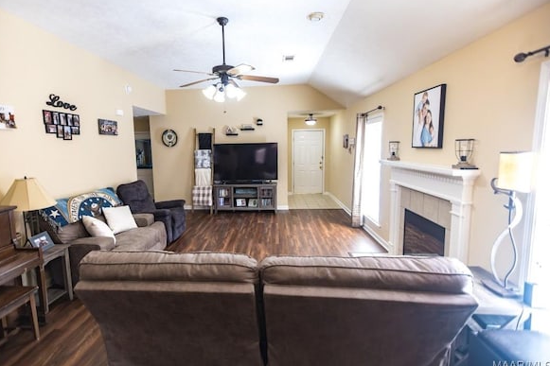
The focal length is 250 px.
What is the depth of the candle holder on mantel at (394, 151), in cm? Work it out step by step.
Endpoints: (394, 140), (393, 160)
Physical size ≈ 27.6 cm
Size in the image = sqrt((394 - 393)^2 + (160 - 140)^2) = 20 px
Depth = focal length * physical size / size in the image = 250 * 27.6 / 20 = 345.0 cm
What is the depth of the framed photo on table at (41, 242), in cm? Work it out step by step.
Endpoints: (31, 245), (50, 235)
Physical size ≈ 20.7 cm
Size in the image = sqrt((50 - 31)^2 + (245 - 235)^2) = 21 px
Depth = focal length * physical size / size in the image = 250 * 20.7 / 21 = 246.4 cm
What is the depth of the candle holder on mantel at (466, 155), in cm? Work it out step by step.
Endpoints: (465, 138), (465, 169)
Physical size ≈ 26.6 cm
Size in the image = 169 - 138 = 31 px
Depth = focal length * physical size / size in the image = 250 * 26.6 / 31 = 214.5 cm
